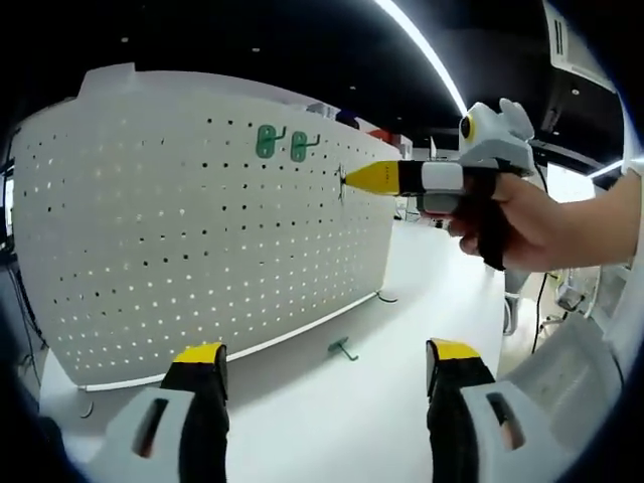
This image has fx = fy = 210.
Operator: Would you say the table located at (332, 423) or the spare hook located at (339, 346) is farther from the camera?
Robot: the spare hook
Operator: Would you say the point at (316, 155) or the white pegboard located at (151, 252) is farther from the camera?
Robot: the point at (316, 155)
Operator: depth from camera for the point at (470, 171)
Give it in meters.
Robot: 0.125m
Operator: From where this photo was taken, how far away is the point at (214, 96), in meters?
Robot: 0.174m
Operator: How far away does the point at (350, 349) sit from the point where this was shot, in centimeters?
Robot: 33.9cm
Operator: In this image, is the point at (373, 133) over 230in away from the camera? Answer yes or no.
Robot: no
